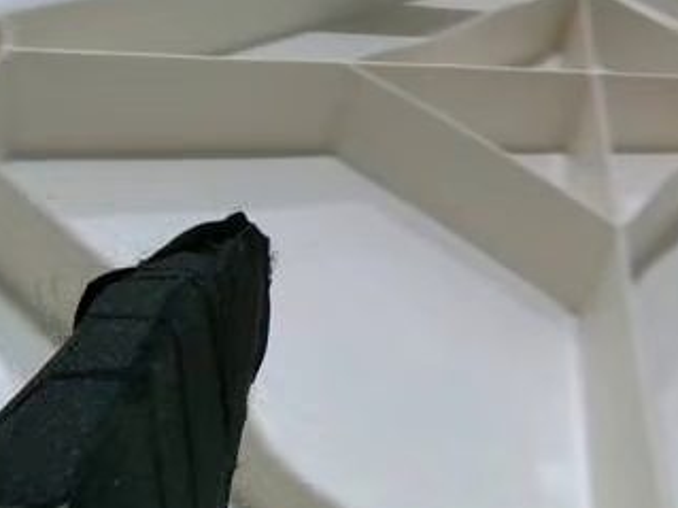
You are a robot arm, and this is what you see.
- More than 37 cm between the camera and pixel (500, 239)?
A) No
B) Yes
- A
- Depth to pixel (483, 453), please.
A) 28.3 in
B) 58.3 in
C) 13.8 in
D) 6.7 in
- D
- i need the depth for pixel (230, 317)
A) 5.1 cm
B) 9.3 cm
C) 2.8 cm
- B
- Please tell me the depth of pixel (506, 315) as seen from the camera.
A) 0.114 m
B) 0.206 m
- B
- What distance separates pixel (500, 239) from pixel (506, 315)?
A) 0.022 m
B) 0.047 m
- A
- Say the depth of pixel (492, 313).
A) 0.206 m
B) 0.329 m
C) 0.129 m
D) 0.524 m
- A
